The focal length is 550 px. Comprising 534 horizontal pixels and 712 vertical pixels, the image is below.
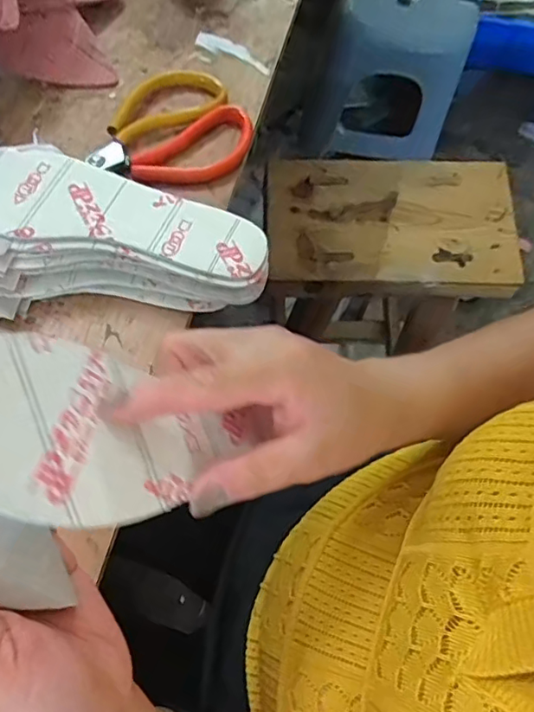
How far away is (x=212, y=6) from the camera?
0.55 m

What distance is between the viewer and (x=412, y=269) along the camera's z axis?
77.5cm

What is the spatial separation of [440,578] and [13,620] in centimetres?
18.5

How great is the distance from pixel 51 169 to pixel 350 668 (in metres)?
0.38

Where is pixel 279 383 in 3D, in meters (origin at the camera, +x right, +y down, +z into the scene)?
(0.004, 0.014, 0.245)

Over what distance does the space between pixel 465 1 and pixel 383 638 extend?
1301 millimetres

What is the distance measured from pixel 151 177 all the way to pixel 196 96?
0.09 metres

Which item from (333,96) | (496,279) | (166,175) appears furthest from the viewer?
(333,96)

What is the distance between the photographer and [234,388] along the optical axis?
23.4 cm

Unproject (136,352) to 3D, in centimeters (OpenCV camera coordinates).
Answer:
(-9.4, -0.1, 38.7)

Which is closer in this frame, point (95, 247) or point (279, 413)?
point (279, 413)

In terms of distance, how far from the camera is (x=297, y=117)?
56.91 inches

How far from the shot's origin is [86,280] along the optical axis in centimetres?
39.1

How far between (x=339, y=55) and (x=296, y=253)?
2.345 feet

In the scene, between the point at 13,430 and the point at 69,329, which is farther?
the point at 69,329

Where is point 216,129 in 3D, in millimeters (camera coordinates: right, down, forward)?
(-46, -176, 486)

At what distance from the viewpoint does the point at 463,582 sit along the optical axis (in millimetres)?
238

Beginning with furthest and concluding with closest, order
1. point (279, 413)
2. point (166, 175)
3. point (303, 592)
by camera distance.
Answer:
1. point (166, 175)
2. point (303, 592)
3. point (279, 413)

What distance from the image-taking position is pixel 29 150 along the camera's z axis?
404 millimetres

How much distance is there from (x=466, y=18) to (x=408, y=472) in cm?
117.0

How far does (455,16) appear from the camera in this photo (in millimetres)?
1259

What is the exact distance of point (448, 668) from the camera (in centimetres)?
21.4

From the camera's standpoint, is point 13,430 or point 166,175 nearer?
point 13,430
